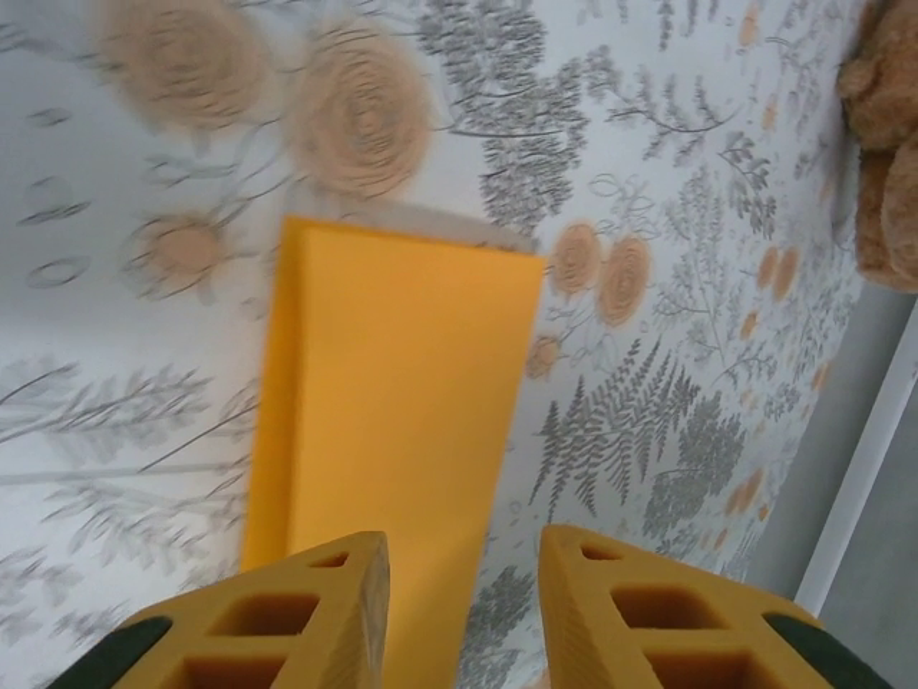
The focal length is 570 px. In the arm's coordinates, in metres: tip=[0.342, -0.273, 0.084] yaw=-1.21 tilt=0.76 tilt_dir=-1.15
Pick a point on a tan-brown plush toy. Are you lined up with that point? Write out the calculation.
Tan-brown plush toy: pixel (878, 85)
Going straight down, the gripper lands at: (263, 403)
Gap right in the image ≈ 0.393 m
Gap up in the image ≈ 0.075 m
Image right, in the arm's axes = (cos(yaw), sin(yaw)) = (cos(-1.21), sin(-1.21)) = (0.353, -0.936)
Image up, in the arm's axes = (-sin(yaw), cos(yaw)) = (0.936, 0.353)
Move = gap right × image right + gap up × image up = 0.393 × (0.353, -0.936) + 0.075 × (0.936, 0.353) = (0.209, -0.341) m
Target = tip + move = (0.342, -0.273) + (0.209, -0.341) = (0.551, -0.614) m
Length of the move = √(0.209² + (-0.341)²) = 0.400 m
Lined up (within 0.02 m)? 0.400 ≥ 0.02, so no
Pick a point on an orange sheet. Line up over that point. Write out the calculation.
Orange sheet: pixel (399, 333)
Going straight down, the gripper lands at: (263, 403)
Gap right in the image ≈ 0.038 m
Gap up in the image ≈ 0.010 m
Image right, in the arm's axes = (cos(yaw), sin(yaw)) = (cos(-1.21), sin(-1.21)) = (0.353, -0.936)
Image up, in the arm's axes = (-sin(yaw), cos(yaw)) = (0.936, 0.353)
Move = gap right × image right + gap up × image up = 0.038 × (0.353, -0.936) + 0.010 × (0.936, 0.353) = (0.023, -0.032) m
Target = tip + move = (0.342, -0.273) + (0.023, -0.032) = (0.365, -0.305) m
Length of the move = √(0.023² + (-0.032)²) = 0.039 m
Lined up before moving (within 0.02 m)? 0.039 ≥ 0.02, so no
